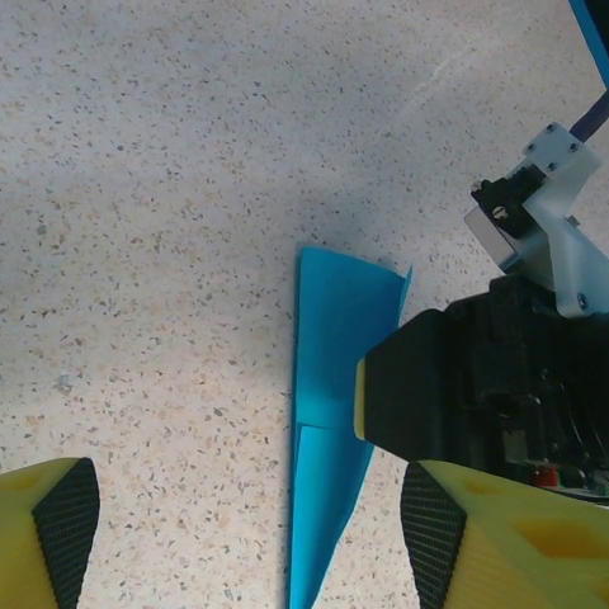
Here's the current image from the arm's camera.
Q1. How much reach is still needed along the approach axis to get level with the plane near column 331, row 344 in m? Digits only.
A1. 0.171

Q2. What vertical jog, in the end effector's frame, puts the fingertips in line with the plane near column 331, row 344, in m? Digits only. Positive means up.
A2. -0.074

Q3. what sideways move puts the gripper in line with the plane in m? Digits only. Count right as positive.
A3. +0.046

